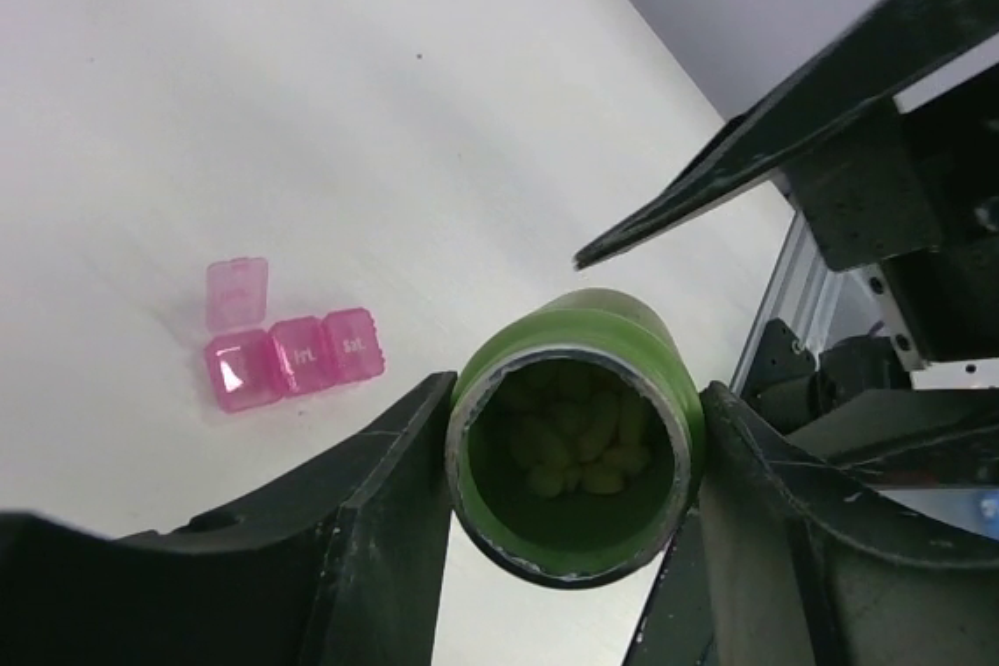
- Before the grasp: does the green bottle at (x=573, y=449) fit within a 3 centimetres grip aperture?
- no
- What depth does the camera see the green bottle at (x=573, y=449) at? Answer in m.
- About 0.134 metres.
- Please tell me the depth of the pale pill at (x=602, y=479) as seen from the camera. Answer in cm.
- Around 13.3 centimetres.
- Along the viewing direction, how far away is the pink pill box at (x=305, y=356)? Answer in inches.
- The pink pill box at (x=305, y=356) sits about 14.1 inches away.
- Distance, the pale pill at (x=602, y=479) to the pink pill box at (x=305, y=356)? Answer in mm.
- Around 268 millimetres.
